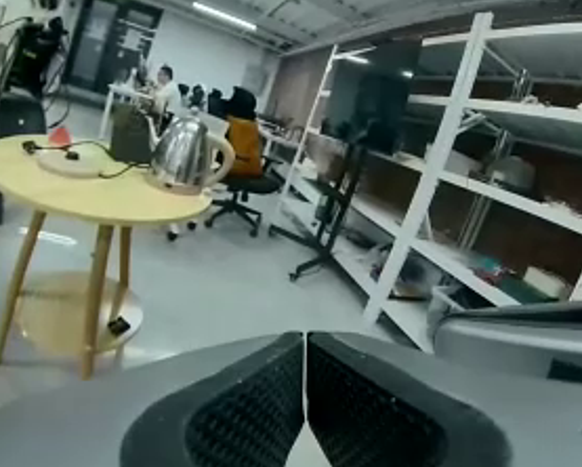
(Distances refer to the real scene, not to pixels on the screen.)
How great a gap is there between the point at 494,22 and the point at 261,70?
452.4cm

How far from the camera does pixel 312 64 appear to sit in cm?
511.7

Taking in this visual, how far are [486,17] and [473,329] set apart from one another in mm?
2060

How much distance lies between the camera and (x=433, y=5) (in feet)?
8.021

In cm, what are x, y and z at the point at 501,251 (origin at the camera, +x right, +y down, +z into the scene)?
(135.8, 15.6, 185.5)

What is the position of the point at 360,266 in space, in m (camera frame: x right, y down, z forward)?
(0.501, 0.243, 2.299)

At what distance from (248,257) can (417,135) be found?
1.813m

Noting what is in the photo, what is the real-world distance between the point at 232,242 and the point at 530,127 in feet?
6.940

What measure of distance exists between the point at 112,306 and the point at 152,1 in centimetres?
589.9

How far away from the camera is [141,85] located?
180.76 inches

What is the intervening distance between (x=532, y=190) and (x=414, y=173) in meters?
1.107

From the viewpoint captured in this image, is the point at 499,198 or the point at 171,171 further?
the point at 499,198

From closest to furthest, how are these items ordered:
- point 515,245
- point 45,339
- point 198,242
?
point 45,339 < point 515,245 < point 198,242

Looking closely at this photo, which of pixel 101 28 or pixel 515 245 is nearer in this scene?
pixel 515 245

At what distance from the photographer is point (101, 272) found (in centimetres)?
71.5

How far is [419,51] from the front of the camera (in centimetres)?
147.8

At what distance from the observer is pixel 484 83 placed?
2.010 meters

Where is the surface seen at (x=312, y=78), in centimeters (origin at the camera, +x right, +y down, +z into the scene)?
(35.8, -266.3, 504.1)

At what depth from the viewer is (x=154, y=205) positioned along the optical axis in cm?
67.4

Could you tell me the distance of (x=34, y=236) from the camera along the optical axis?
76.5cm

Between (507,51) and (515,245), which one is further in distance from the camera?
(515,245)

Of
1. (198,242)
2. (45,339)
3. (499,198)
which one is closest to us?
(45,339)

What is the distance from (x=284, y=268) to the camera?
7.654 feet
